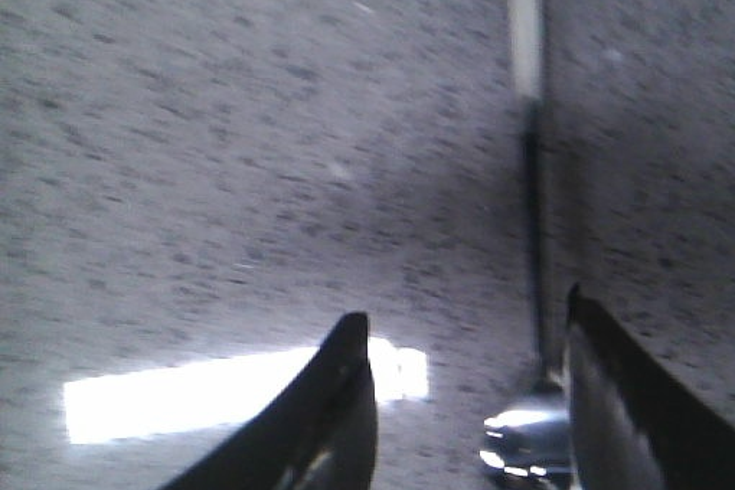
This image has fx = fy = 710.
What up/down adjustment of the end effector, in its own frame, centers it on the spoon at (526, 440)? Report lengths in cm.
7 down

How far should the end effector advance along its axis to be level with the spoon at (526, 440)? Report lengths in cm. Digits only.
7

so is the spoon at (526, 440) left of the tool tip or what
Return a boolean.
False

